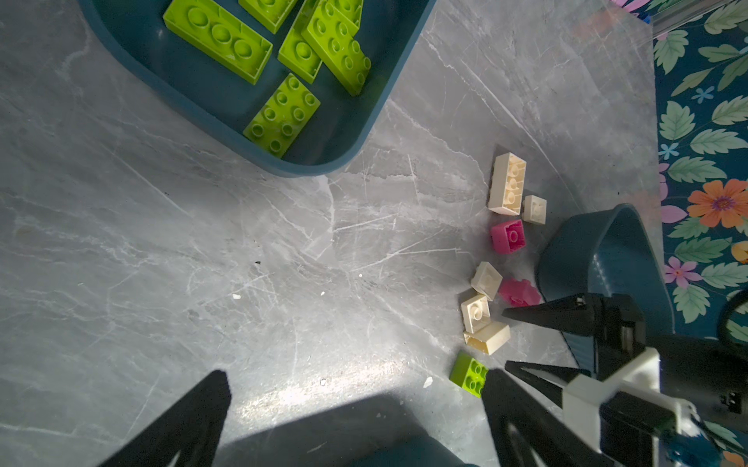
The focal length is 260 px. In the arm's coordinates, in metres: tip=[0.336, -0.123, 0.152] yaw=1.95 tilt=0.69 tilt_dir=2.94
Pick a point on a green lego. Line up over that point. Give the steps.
Green lego: at (279, 122)
Spot straight below the gripper: (289, 315)
Gap right in the picture: about -0.015 m
Gap up in the picture: about 0.145 m
Picture right, in the arm's axes = (cos(yaw), sin(yaw)) = (cos(1.95), sin(1.95)) = (-0.370, 0.929)
Picture up, in the arm's axes = (-sin(yaw), cos(yaw)) = (-0.929, -0.370)
Move = gap right * picture right + gap up * picture up = -0.015 * (-0.370, 0.929) + 0.145 * (-0.929, -0.370) = (-0.129, -0.068) m
New position = tip + move = (0.336, -0.123) + (-0.129, -0.068) = (0.207, -0.191) m
Distance to move = sqrt((-0.129)^2 + (-0.068)^2) = 0.146 m
Already lined up (within 0.02 m)? 0.146 >= 0.02, so no
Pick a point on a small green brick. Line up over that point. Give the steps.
Small green brick: at (468, 372)
Spot straight below the gripper: (289, 315)
Gap right in the picture: about 0.188 m
Gap up in the picture: about -0.068 m
Picture right, in the arm's axes = (cos(yaw), sin(yaw)) = (cos(1.95), sin(1.95)) = (-0.370, 0.929)
Picture up, in the arm's axes = (-sin(yaw), cos(yaw)) = (-0.929, -0.370)
Move = gap right * picture right + gap up * picture up = 0.188 * (-0.370, 0.929) + (-0.068) * (-0.929, -0.370) = (-0.006, 0.200) m
New position = tip + move = (0.336, -0.123) + (-0.006, 0.200) = (0.330, 0.077) m
Distance to move = sqrt((-0.006)^2 + 0.200^2) = 0.200 m
Already lined up (within 0.02 m)? 0.200 >= 0.02, so no
